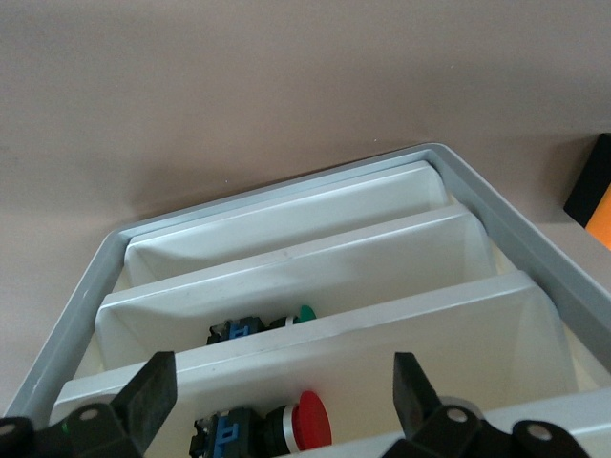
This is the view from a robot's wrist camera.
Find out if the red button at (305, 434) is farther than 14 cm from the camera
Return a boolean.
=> True
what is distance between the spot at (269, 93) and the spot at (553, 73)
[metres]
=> 0.210 m.
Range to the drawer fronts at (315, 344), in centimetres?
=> 18.6 cm.
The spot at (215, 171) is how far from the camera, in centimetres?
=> 29.9 cm.
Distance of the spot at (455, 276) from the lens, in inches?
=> 10.0 in.
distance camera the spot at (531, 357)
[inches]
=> 7.4 in.
